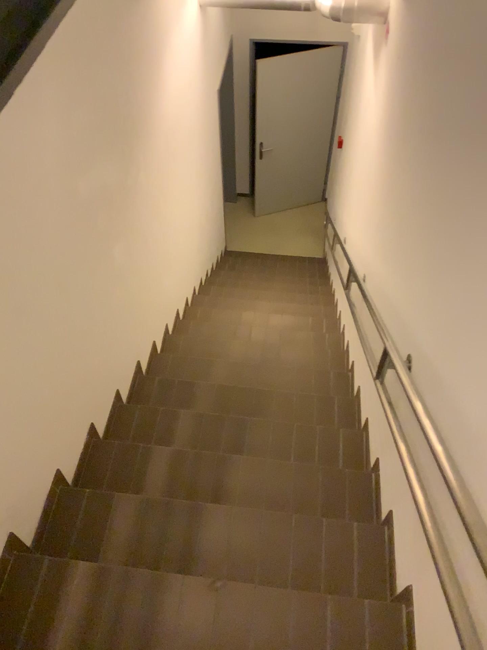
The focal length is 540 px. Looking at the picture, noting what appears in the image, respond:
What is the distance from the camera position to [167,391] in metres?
2.78

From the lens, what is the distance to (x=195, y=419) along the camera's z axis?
101 inches

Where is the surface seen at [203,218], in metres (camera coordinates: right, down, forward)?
(-0.34, -0.86, 4.64)

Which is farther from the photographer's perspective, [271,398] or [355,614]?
[271,398]

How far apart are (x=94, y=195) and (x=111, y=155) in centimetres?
25

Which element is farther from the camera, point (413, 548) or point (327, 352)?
point (327, 352)

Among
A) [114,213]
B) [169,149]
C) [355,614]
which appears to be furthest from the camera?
[169,149]

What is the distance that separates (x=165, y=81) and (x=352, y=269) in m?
1.52

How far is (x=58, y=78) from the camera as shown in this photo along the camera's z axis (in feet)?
5.42

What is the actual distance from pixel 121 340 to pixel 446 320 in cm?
157

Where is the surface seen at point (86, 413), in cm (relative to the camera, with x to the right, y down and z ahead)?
(-63, 38, 216)

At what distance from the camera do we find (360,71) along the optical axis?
13.4 feet

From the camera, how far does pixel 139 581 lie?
1.56 metres

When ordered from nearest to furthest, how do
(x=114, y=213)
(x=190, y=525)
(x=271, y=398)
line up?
1. (x=190, y=525)
2. (x=114, y=213)
3. (x=271, y=398)

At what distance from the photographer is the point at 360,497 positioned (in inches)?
81.9

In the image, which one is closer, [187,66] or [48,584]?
[48,584]

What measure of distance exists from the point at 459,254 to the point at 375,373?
0.98 meters

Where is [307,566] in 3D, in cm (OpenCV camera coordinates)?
(21, 81, 175)

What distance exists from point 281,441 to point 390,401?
700 millimetres

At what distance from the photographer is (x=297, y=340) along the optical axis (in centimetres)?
355

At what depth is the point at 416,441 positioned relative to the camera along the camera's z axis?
59.7 inches

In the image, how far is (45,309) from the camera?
1.70 m

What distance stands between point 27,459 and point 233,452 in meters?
0.91
